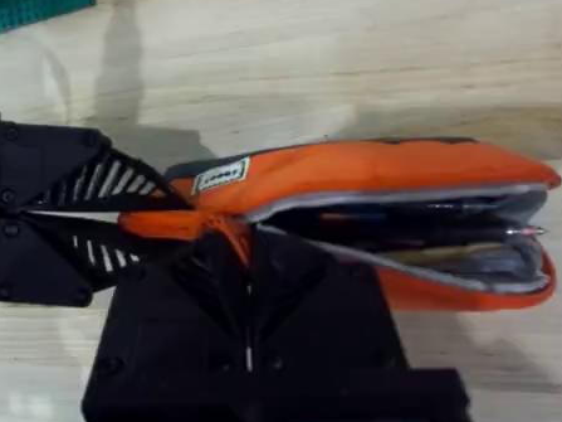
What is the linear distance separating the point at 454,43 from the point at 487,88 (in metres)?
0.034

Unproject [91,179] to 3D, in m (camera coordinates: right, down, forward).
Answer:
(-0.093, -0.015, 0.217)

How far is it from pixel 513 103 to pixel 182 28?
0.221 metres

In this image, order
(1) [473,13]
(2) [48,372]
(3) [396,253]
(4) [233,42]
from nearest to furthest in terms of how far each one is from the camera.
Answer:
1. (3) [396,253]
2. (1) [473,13]
3. (4) [233,42]
4. (2) [48,372]

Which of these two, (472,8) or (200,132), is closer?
(472,8)

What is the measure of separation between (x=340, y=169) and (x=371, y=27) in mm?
131

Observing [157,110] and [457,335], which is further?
[157,110]

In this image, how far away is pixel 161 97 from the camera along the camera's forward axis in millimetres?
327

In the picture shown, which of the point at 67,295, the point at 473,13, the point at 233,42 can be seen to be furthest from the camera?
the point at 233,42

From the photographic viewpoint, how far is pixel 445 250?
10.09 inches

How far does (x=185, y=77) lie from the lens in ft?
1.058

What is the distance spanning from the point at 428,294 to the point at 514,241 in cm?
5.5

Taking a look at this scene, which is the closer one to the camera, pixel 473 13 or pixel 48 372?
pixel 473 13

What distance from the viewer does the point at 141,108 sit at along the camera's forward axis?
1.084 ft

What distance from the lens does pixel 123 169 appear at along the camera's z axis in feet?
0.734

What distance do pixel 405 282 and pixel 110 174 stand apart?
158 mm

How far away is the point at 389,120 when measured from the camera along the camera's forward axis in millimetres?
296

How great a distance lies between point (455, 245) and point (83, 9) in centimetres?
30.9

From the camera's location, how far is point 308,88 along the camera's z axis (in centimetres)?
30.5

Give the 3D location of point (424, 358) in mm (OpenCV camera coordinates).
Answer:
(89, 92, 298)

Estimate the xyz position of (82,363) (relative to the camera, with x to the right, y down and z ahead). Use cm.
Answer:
(-15.5, 11.9, 34.9)

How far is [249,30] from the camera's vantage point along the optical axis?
0.312m

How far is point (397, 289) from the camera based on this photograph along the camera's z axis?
0.778ft
